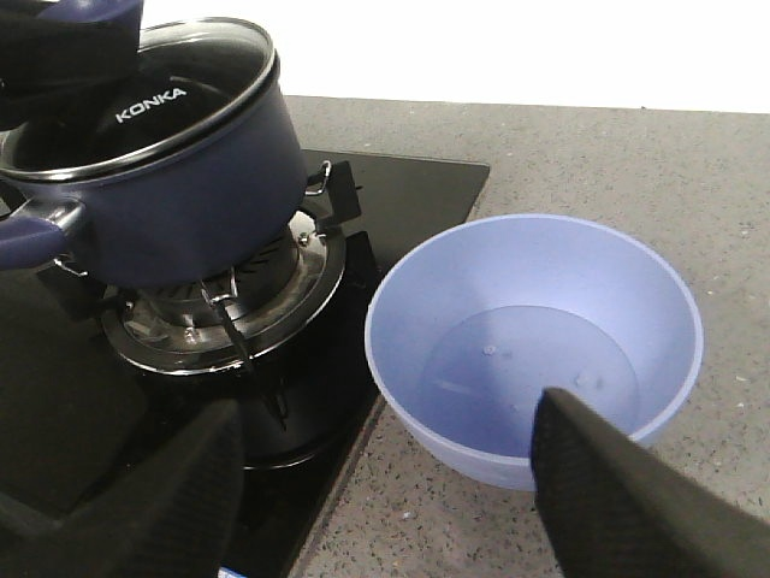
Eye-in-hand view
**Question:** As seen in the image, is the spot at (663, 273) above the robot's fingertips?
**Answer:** yes

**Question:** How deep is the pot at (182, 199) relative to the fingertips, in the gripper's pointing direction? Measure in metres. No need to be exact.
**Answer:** about 0.19 m

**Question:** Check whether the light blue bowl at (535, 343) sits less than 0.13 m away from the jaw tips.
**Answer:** no

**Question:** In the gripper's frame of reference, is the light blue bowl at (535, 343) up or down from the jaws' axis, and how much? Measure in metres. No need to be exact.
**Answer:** 0.08 m down

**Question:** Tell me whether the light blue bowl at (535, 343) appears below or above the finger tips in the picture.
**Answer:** above

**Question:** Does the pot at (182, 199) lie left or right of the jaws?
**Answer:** left

